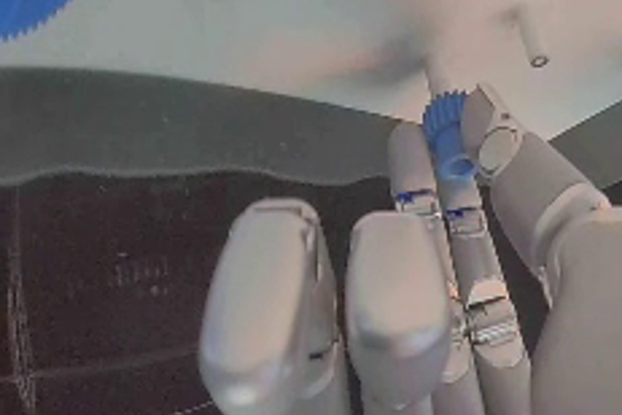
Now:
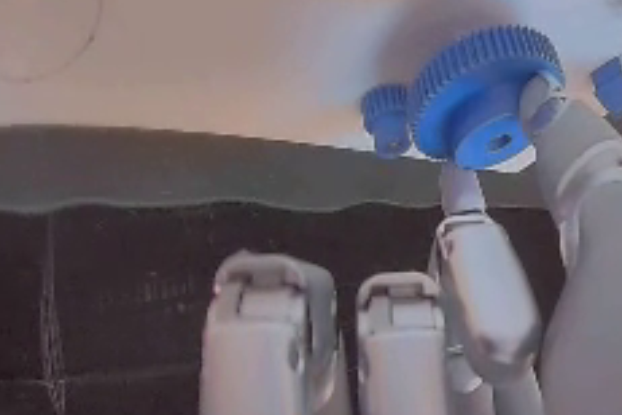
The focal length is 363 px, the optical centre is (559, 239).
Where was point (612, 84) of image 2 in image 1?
out of view
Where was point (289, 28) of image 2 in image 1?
out of view
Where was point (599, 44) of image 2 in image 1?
out of view
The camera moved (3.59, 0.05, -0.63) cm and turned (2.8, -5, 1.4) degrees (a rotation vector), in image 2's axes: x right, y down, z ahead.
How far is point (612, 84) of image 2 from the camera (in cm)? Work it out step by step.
Same point in image 1: out of view, so can't triangulate
Estimated depth ≈ 19.4 cm
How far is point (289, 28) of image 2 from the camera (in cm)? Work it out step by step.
Same point in image 1: out of view, so can't triangulate
Estimated depth ≈ 8.9 cm
